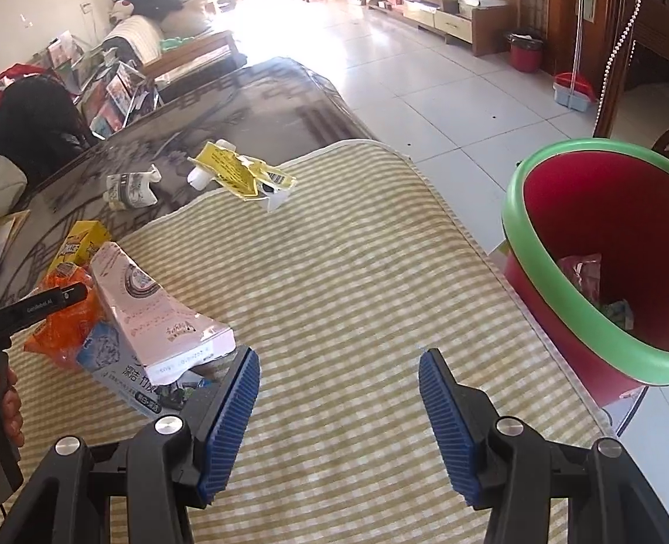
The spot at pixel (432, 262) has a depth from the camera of 0.290 m.
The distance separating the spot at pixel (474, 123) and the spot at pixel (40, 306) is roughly 1.824 m.
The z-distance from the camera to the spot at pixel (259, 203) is 0.376 m.
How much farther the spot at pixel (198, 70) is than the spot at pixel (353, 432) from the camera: 1.467 m.
